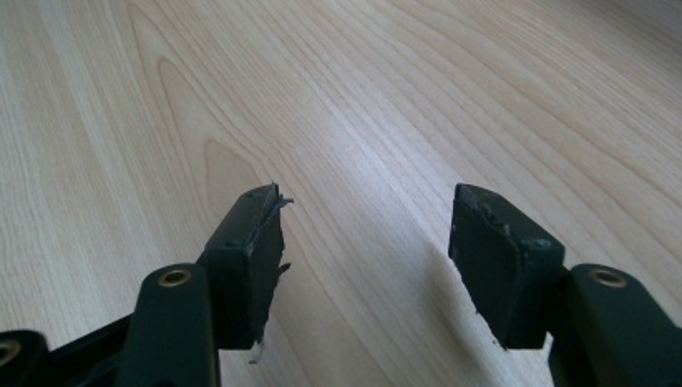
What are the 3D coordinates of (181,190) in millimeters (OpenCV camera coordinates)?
(-66, -1, 148)

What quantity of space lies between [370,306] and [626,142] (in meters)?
0.113

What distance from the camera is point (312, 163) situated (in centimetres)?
14.6

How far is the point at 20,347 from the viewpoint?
54 mm

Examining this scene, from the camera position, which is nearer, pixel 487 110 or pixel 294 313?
pixel 294 313

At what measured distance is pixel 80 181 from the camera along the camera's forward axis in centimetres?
15.6

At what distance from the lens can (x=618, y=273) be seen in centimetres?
6.7

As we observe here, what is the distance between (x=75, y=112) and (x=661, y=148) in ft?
0.819

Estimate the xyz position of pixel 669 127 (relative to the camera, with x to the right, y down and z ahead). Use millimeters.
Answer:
(123, -25, 135)

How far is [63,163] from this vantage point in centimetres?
16.0

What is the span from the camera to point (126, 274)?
0.450 feet

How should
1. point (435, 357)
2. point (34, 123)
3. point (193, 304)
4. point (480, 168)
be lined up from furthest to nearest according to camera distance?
point (34, 123), point (480, 168), point (435, 357), point (193, 304)

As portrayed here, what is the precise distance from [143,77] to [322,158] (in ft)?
0.338

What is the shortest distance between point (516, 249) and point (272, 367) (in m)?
0.088

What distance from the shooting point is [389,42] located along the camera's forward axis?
0.166 meters

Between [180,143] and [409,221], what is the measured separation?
10.4 centimetres

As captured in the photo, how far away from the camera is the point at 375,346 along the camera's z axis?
11.8cm

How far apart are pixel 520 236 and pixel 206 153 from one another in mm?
127

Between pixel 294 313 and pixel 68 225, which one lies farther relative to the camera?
pixel 68 225

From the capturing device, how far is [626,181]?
129mm

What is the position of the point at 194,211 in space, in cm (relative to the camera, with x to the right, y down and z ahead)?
(-5.9, 0.7, 14.4)

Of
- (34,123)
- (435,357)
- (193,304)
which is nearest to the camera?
(193,304)

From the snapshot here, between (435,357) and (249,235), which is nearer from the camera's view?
(249,235)
